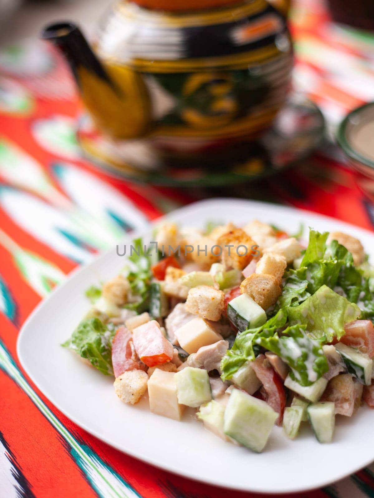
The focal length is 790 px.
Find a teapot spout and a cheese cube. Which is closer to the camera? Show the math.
Teapot spout: pixel (102, 85), depth ~ 55.6 cm
Cheese cube: pixel (164, 395), depth ~ 39.9 cm
Compare the depths: 39.9 < 55.6
Closer: cheese cube
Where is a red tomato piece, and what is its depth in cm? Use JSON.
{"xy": [270, 385], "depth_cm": 39.7}
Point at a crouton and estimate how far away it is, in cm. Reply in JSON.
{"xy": [237, 248], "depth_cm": 45.1}
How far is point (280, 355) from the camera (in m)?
0.393
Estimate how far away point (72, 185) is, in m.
0.645
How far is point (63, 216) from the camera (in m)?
0.608
